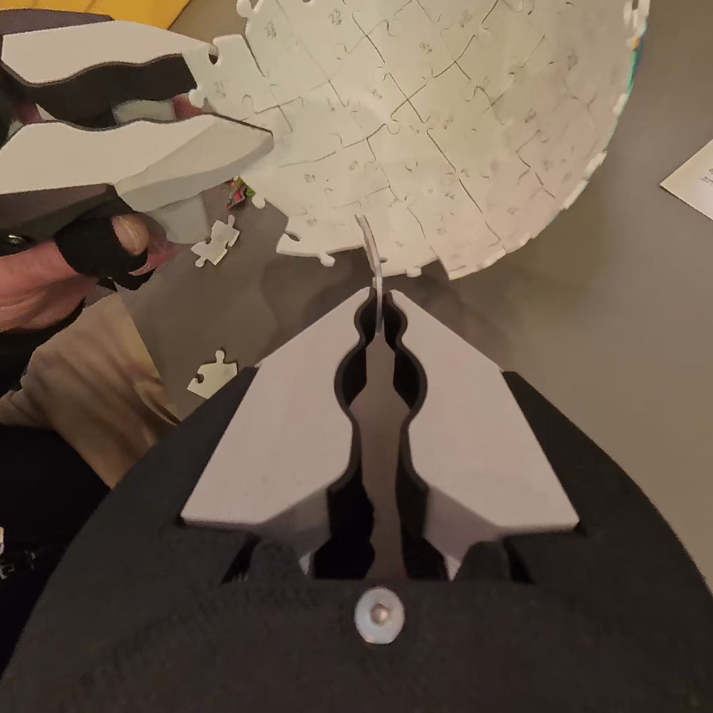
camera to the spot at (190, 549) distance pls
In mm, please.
63 millimeters.

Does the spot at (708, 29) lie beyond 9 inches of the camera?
No.

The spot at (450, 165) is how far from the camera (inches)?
Roughly 6.4 inches from the viewpoint.

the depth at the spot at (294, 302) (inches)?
I'd estimate 8.7 inches.

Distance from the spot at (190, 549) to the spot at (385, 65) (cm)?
About 18.0 centimeters, straight-line.

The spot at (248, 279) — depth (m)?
I'd say 0.243 meters.

